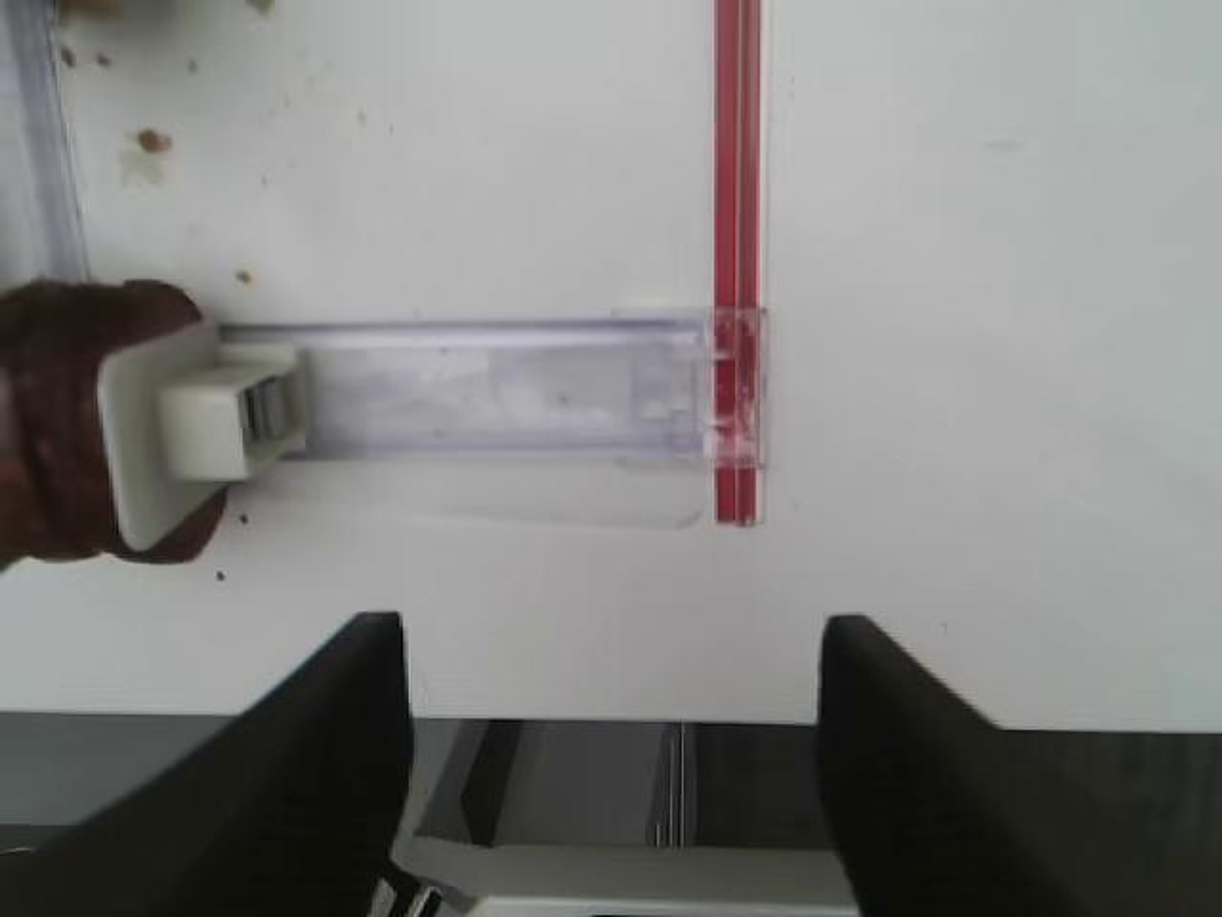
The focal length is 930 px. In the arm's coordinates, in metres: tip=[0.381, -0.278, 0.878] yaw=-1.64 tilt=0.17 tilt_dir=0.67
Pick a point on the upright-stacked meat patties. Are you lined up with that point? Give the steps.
Upright-stacked meat patties: pixel (67, 423)
Where the gripper would land: (666, 445)
Gap right in the picture ≈ -0.114 m
Gap up in the picture ≈ 0.016 m
Picture right, in the arm's axes = (cos(yaw), sin(yaw)) = (cos(-1.64), sin(-1.64)) = (-0.069, -0.998)
Picture up, in the arm's axes = (-sin(yaw), cos(yaw)) = (0.998, -0.069)
Move = gap right × picture right + gap up × picture up = -0.114 × (-0.069, -0.998) + 0.016 × (0.998, -0.069) = (0.024, 0.113) m
Goal = tip + move = (0.381, -0.278) + (0.024, 0.113) = (0.405, -0.165) m
Length of the move = √(0.024² + 0.113²) = 0.116 m
Lined up (within 0.02 m)? 0.116 ≥ 0.02, so no
